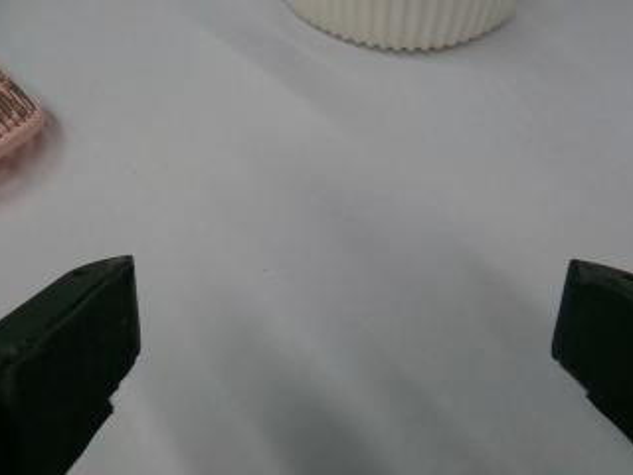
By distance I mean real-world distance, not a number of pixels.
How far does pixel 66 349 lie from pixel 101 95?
199 mm

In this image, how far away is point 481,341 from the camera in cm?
14.2

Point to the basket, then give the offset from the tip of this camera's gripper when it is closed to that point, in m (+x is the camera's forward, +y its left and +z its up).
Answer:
(398, 20), offset (0.097, -0.035, 0.112)

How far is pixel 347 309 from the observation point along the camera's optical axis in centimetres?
15.0

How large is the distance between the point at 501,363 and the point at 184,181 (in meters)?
0.141

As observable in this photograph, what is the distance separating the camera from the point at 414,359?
14.0 centimetres

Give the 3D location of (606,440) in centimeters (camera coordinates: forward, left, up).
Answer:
(12.5, -8.3, -5.8)

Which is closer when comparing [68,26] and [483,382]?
[483,382]

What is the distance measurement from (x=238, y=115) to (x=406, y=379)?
141 mm

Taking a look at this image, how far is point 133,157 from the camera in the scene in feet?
0.641

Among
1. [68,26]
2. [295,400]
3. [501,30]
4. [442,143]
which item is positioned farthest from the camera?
[68,26]

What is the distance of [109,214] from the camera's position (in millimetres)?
178

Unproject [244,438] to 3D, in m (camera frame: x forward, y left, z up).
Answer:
(0.129, 0.022, -0.061)

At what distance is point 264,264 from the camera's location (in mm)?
162

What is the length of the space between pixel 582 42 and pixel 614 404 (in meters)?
0.213

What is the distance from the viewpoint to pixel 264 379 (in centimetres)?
13.8

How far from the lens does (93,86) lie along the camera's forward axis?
225 millimetres

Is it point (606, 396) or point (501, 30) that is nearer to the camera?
point (606, 396)
